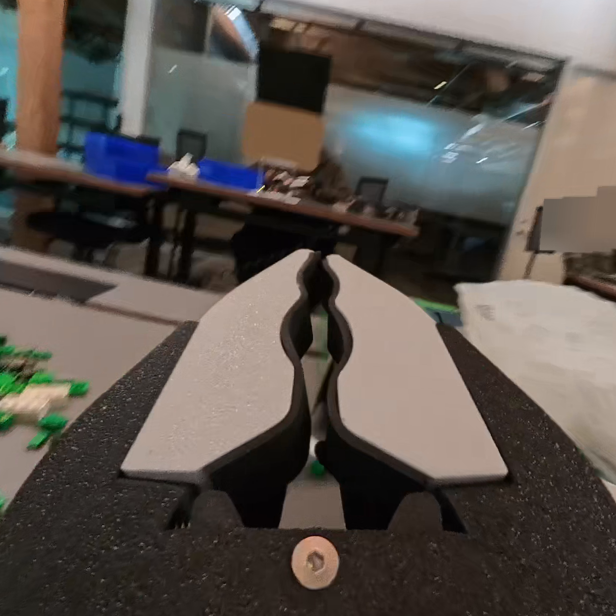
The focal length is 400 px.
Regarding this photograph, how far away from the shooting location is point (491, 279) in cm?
404.7

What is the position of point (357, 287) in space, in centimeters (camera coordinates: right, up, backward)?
(1.3, 0.6, -10.6)

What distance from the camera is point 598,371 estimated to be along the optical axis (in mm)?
195

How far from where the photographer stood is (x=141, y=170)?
6.149ft

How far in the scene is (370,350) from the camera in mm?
87

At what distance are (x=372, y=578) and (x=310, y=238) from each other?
5.852ft

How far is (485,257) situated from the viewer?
13.102ft

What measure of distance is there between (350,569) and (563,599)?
25 mm

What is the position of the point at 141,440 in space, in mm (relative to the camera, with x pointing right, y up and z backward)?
(-28, -22, -70)

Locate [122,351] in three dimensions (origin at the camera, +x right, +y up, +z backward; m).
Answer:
(-0.209, -0.047, -0.459)

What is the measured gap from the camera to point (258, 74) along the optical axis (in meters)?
1.535

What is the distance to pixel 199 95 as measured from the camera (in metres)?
3.753

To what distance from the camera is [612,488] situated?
12.7 cm

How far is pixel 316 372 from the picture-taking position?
19.73 inches
